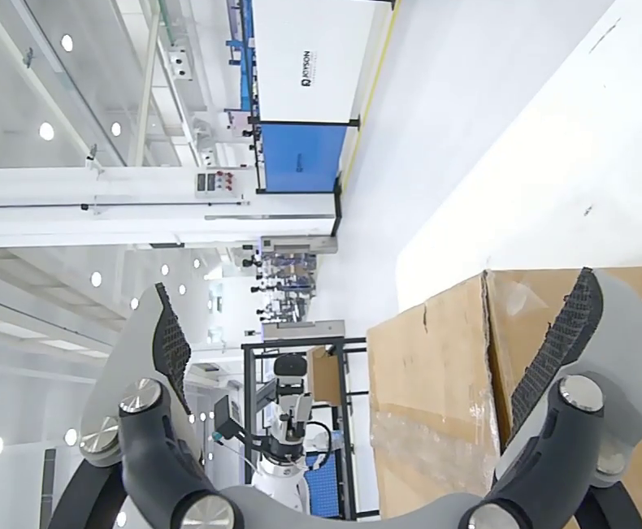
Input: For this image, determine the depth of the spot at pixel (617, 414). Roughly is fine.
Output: 7 centimetres
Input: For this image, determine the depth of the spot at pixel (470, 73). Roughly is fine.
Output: 179 centimetres
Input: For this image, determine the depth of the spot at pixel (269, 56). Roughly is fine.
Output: 318 centimetres
